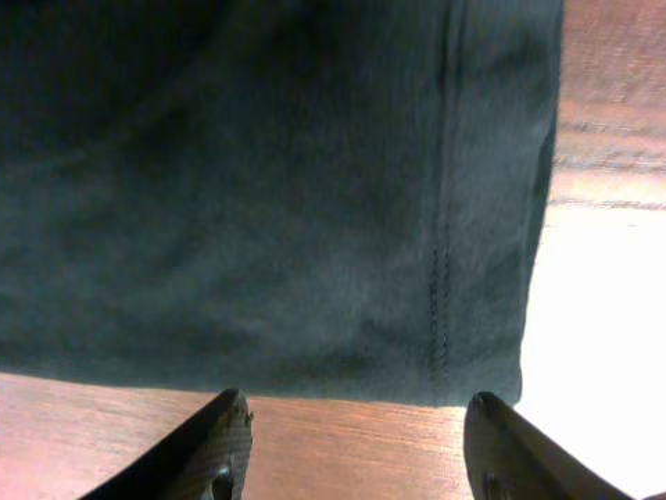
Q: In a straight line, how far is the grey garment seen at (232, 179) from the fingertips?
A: Measured from the fingertips, the grey garment seen at (232, 179) is 0.075 meters away.
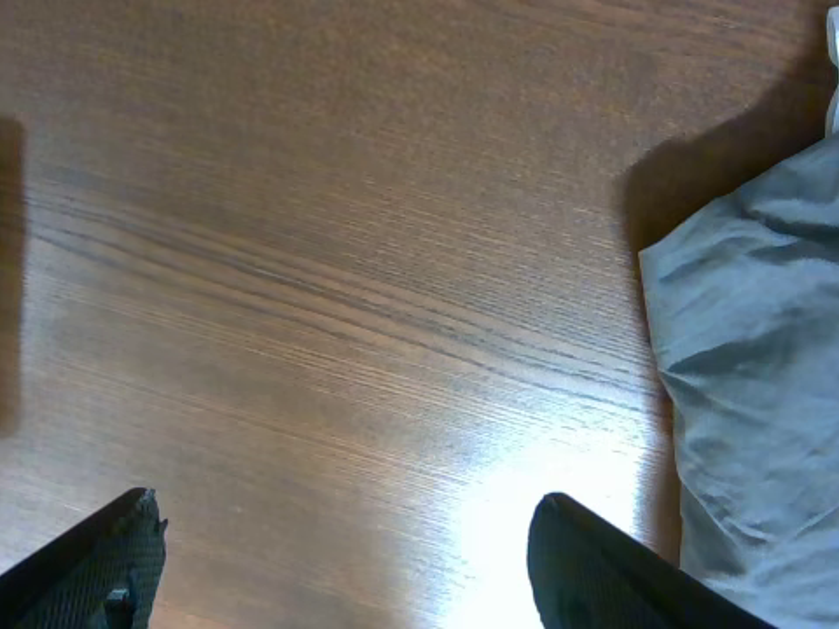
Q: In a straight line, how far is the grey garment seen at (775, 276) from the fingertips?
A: Measured from the fingertips, the grey garment seen at (775, 276) is 0.236 meters away.
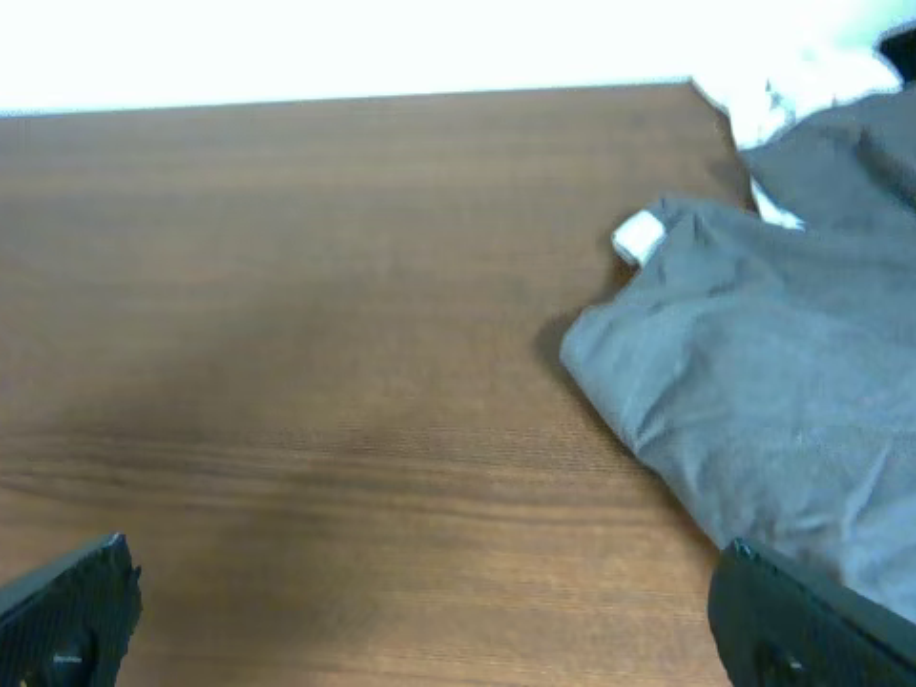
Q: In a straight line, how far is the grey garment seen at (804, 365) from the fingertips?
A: Measured from the fingertips, the grey garment seen at (804, 365) is 0.256 meters away.
